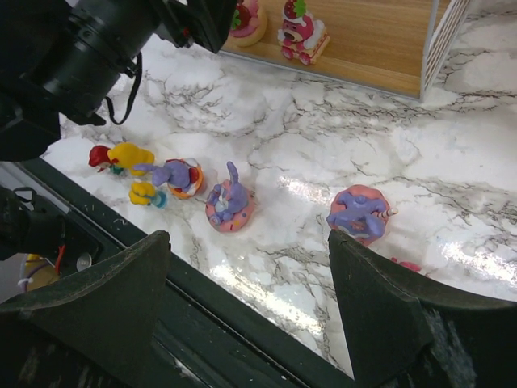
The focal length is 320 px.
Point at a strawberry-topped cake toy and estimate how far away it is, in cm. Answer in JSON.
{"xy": [304, 38], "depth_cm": 35.4}
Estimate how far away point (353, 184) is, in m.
0.34
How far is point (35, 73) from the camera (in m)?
0.24
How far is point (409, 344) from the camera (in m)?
0.07
